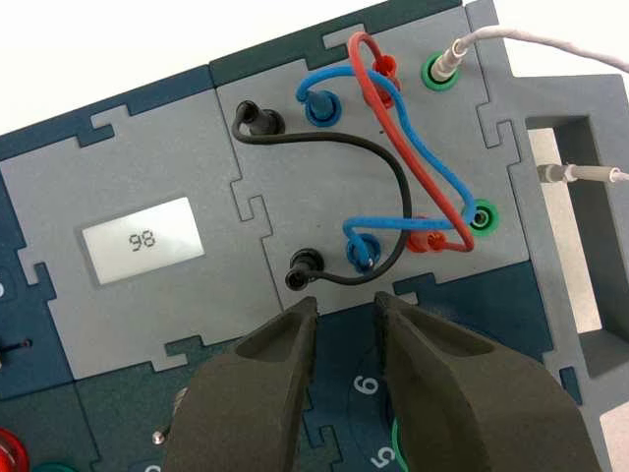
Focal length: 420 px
Tell me the distance from the viewpoint to the display near (143, 240).
~173 mm
If I'm looking through this camera, how far away is the surface at (266, 431)?
~69 mm
Depth estimate for the surface at (97, 124), please.
~170 mm
The surface at (83, 445) closer than 100 mm to the lens? Reply YES or NO.
NO
Compare the depth of the surface at (413, 355) and the surface at (538, 350). Which is farther?
the surface at (538, 350)
How far is the surface at (381, 405) from where the picture was taken?
~169 mm
What is the depth value of the surface at (469, 114)?
~155 mm
